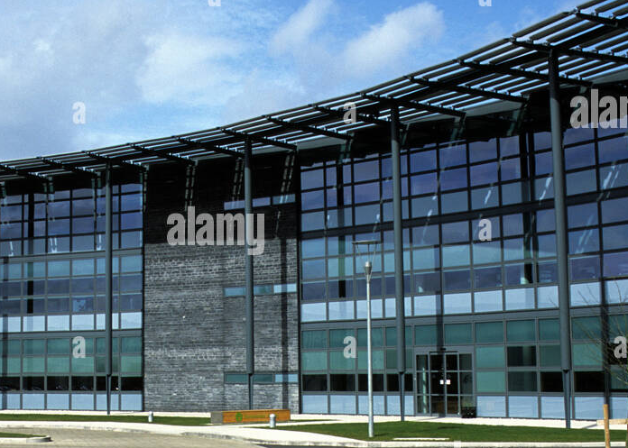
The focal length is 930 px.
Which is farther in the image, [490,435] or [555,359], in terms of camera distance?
[555,359]

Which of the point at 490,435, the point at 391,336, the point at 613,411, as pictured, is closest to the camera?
the point at 490,435

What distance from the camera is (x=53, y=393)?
50.1 metres

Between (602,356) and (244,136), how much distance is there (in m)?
19.0

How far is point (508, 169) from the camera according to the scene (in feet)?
135

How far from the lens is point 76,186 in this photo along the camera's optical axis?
169ft

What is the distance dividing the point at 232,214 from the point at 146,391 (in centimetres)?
1046

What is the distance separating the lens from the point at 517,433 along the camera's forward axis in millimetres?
31123

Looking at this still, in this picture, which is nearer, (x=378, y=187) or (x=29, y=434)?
(x=29, y=434)

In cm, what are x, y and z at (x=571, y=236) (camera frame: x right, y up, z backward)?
(1041, -55, -3910)

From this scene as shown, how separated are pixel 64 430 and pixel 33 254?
17.4 meters

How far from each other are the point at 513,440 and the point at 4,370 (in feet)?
107

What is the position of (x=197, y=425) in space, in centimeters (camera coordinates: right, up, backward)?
(-477, -825, -3738)

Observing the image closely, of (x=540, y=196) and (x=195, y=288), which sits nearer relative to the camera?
(x=540, y=196)

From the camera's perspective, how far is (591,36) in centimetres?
3365

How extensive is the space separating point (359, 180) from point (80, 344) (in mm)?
17869

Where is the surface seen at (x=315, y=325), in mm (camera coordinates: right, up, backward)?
(52, -5034, -45780)

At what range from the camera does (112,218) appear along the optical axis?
50.4m

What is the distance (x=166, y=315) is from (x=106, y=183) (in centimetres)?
782

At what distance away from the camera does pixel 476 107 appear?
138 ft

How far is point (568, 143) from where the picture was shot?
39354mm

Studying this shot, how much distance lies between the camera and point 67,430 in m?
36.4

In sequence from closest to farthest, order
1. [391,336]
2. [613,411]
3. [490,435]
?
[490,435] → [613,411] → [391,336]
